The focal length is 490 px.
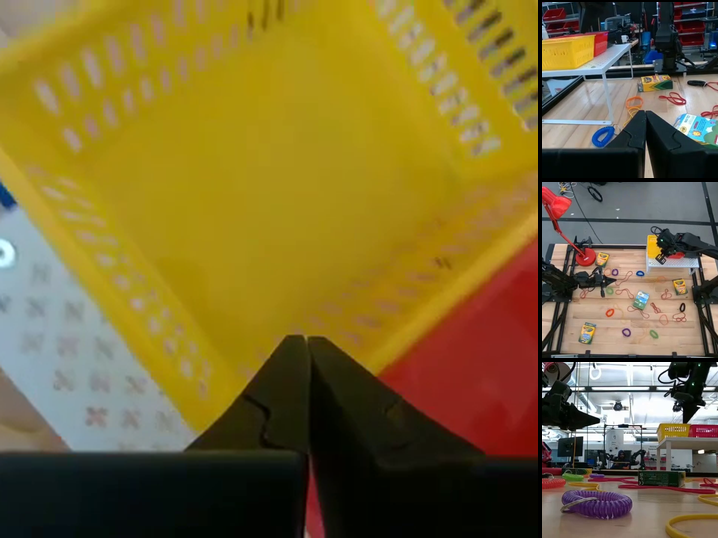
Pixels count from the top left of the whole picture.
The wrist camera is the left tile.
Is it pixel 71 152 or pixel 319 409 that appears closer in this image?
pixel 319 409

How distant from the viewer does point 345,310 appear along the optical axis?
0.548 ft

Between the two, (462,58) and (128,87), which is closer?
(128,87)

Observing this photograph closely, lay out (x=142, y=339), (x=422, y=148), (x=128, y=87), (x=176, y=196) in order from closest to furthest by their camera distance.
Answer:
(x=142, y=339), (x=128, y=87), (x=176, y=196), (x=422, y=148)

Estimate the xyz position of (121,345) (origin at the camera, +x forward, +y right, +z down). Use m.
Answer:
(0.162, -0.049, 0.026)

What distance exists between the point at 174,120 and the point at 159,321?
0.241 ft

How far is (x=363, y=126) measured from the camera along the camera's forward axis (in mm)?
184

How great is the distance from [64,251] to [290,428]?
0.069 metres

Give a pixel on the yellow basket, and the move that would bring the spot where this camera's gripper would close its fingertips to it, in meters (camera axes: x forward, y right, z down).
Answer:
(286, 178), offset (0.068, -0.004, -0.052)

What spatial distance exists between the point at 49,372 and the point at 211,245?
67 mm

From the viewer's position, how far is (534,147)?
0.546ft

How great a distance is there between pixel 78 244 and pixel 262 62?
4.10 inches

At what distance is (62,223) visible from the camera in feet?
0.359

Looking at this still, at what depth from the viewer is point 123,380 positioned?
161 mm

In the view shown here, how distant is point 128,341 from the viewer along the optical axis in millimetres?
113

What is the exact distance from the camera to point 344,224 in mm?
180

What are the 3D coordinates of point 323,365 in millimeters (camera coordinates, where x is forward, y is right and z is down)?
(87, 10, 17)

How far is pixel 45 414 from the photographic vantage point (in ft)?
0.509
